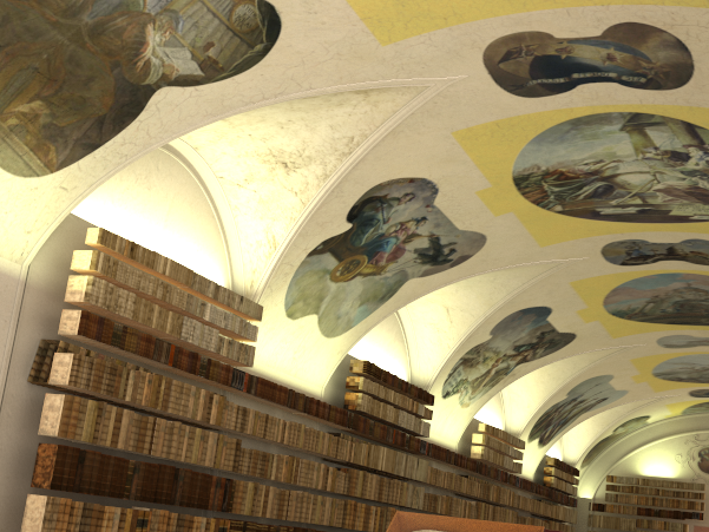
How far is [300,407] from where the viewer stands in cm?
1655

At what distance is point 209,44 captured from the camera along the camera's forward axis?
11.2 metres

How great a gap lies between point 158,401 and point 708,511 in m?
28.2

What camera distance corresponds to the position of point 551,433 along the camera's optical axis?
3178cm

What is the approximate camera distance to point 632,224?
18.0 m

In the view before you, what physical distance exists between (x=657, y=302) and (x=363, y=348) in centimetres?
700

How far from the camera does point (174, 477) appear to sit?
1329 cm

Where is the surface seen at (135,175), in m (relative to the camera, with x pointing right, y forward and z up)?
(-2.82, 13.61, 1.17)

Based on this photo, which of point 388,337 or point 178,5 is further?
point 388,337

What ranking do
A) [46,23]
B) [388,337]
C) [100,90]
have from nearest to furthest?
[46,23]
[100,90]
[388,337]

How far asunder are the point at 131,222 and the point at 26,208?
7.48ft

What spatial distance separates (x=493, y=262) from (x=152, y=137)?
874 cm

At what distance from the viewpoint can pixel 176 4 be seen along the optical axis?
34.6ft

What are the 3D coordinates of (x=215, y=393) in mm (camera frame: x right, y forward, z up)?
(-1975, 14878, -1812)

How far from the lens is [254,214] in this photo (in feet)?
50.3

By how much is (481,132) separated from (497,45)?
7.62ft

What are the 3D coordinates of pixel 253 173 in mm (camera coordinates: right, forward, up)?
(-1427, 14844, 1294)

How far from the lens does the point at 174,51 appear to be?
11125 mm

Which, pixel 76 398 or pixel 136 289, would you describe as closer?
pixel 76 398

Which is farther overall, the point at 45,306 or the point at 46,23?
the point at 45,306

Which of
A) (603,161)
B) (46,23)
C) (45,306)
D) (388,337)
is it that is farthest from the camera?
(388,337)

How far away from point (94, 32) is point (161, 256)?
133 inches

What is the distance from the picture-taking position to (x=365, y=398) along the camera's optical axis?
18.9 metres
